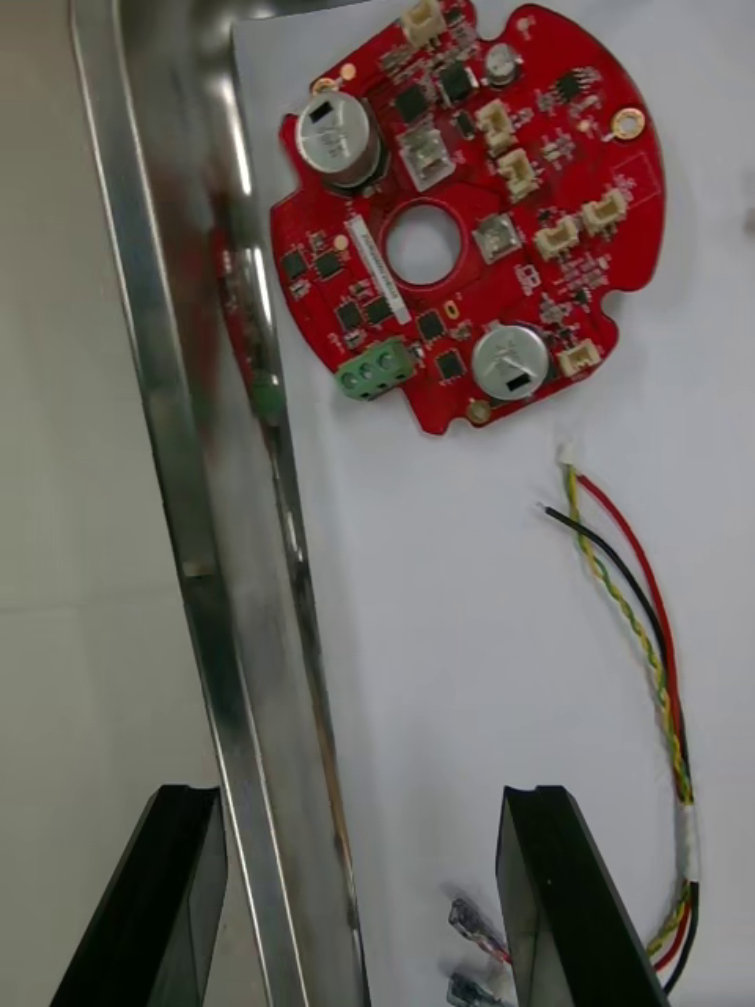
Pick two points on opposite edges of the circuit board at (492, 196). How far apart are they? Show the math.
Actual size ≈ 9.0 cm
Edges: (300, 331), (639, 94)
Apparent size = √((639 - 300)² + (331 - 94)²) = 414 px
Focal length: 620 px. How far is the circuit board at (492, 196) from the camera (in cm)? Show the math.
Depth = focal length · actual size / apparent size = 620 · 9.0 / 414 = 13.5 cm
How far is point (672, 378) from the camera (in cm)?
15.5
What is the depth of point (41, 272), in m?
0.161
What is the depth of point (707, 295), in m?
0.151
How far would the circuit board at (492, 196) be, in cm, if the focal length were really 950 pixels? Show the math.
Depth = focal length · actual size / apparent size = 950 · 9.0 / 414 = 20.7 cm
